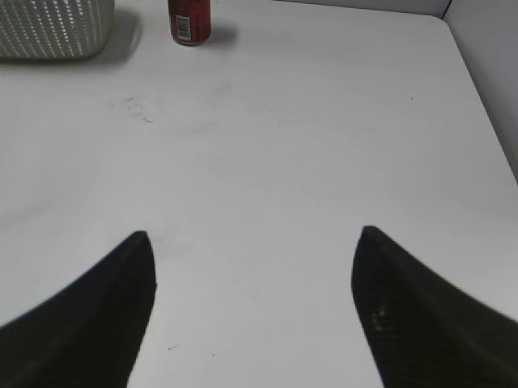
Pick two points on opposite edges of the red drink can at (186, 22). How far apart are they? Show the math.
Physical size ≈ 5.1 cm
Edges: (170, 22), (210, 22)
Apparent size = 210 - 170 = 40 px
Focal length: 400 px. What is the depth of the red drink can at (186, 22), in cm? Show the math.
Depth = focal length * physical size / apparent size = 400 * 5.1 / 40 = 51.0 cm
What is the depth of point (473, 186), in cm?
42.1
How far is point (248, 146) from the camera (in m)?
0.43
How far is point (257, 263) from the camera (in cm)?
34.8
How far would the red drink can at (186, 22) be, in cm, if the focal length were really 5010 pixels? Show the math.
Depth = focal length * physical size / apparent size = 5010 * 5.1 / 40 = 638.8 cm
